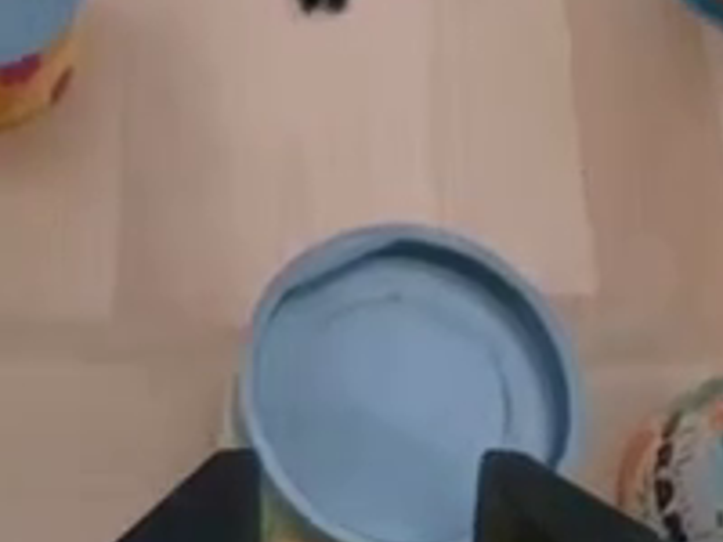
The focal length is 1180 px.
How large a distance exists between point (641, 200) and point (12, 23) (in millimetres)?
193

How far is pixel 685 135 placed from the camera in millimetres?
380

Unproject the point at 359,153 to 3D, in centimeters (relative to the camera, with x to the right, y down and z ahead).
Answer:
(-0.1, -3.5, 35.2)

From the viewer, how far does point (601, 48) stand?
1.270 ft

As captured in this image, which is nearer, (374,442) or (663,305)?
(374,442)

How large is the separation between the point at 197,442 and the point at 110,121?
0.395ft

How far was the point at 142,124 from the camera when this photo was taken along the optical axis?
339 mm

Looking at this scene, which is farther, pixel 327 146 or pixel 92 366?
pixel 327 146

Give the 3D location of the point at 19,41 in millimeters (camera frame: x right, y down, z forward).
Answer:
(-92, -62, 310)

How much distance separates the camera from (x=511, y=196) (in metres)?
0.357

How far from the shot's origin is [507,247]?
1.149 ft

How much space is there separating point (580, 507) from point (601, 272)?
0.271 metres

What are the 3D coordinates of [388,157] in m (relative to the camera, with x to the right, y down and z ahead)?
(0.007, -0.034, 0.353)

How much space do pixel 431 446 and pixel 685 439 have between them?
68 millimetres

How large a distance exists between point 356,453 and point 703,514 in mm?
76

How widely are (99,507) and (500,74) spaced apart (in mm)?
197

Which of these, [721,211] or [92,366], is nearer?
[92,366]

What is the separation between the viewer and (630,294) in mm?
352

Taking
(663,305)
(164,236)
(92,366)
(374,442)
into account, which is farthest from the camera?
(663,305)

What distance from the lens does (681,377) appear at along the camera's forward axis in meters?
0.291

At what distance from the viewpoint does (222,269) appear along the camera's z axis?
0.326 metres

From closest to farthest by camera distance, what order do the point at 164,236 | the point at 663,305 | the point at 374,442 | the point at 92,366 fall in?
the point at 374,442
the point at 92,366
the point at 164,236
the point at 663,305

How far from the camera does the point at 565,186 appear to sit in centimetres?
36.3
